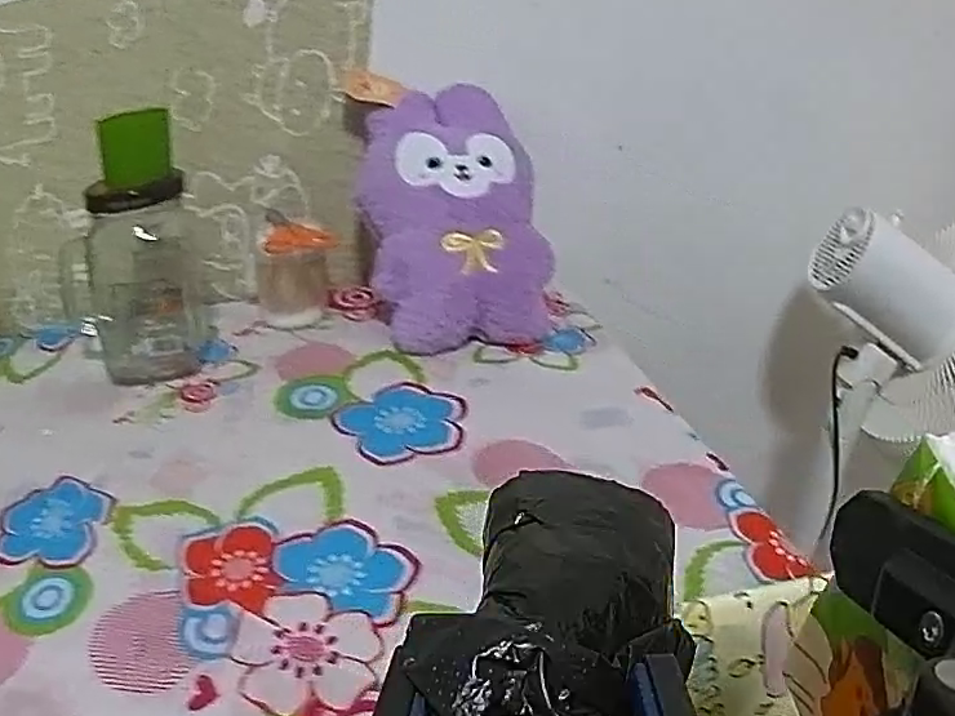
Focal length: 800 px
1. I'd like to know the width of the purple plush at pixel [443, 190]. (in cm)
about 11.8 centimeters
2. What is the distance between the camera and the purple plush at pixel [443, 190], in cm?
about 55.5 centimeters
